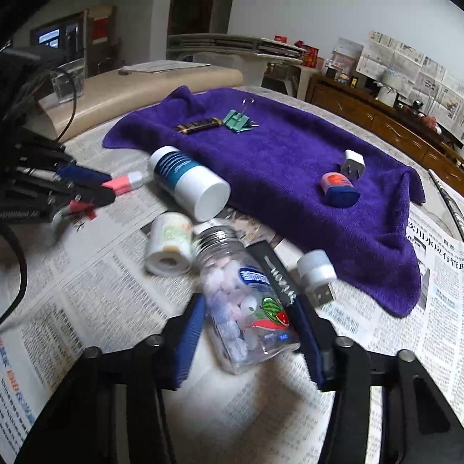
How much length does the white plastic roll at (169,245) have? Best guess, 0.041 meters.
